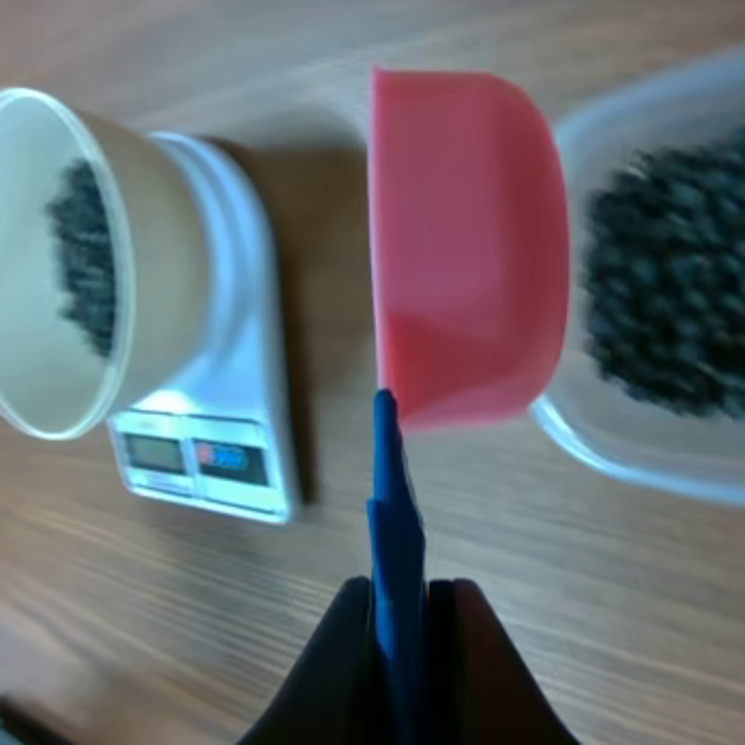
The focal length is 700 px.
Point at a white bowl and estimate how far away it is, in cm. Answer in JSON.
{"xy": [52, 387], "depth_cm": 38.5}
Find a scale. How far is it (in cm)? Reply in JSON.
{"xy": [200, 436], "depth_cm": 40.8}
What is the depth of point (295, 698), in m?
0.062
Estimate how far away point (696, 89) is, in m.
0.186
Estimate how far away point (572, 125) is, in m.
0.203
